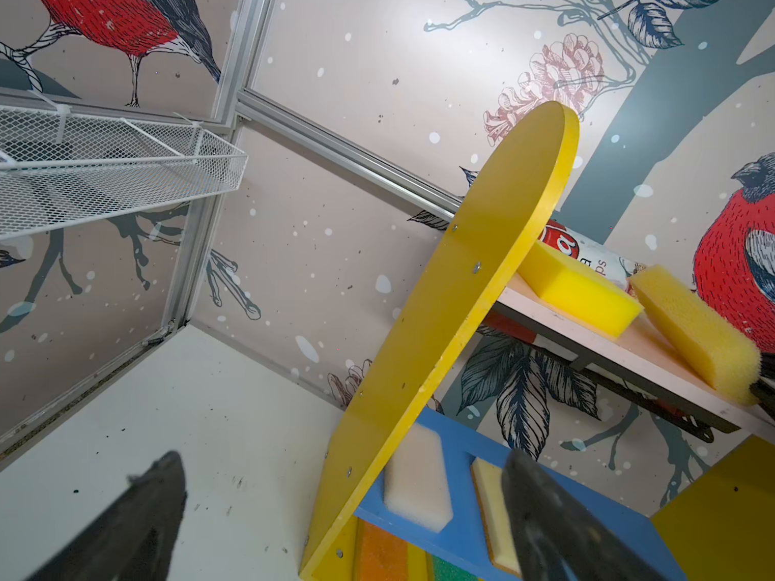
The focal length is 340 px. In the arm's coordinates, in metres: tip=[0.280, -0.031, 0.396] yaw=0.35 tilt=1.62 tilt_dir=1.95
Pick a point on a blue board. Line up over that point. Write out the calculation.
Blue board: at (457, 544)
Going straight down, the gripper lands: below the picture
Error right in the picture ≈ 0.250 m
Error up in the picture ≈ 0.164 m
Picture right, in the arm's axes = (cos(yaw), sin(yaw)) = (cos(0.35), sin(0.35)) = (0.939, 0.343)
Picture up, in the arm's axes = (-sin(yaw), cos(yaw)) = (-0.343, 0.939)
Move = error right × picture right + error up × picture up = 0.250 × (0.939, 0.343) + 0.164 × (-0.343, 0.939) = (0.178, 0.240) m
Target = tip + move = (0.280, -0.031) + (0.178, 0.240) = (0.458, 0.209) m
Distance to move = √(0.178² + 0.240²) = 0.299 m
Lined up to begin with (within 0.02 m)? 0.299 ≥ 0.02, so no
